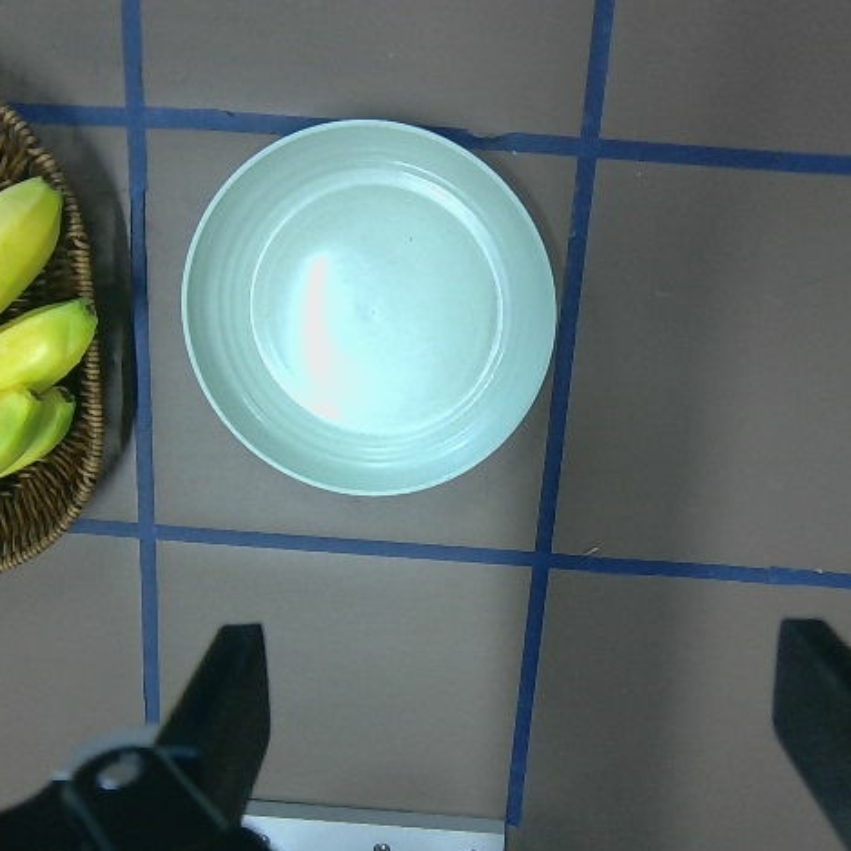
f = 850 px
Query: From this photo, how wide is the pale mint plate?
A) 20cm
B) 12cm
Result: A) 20cm
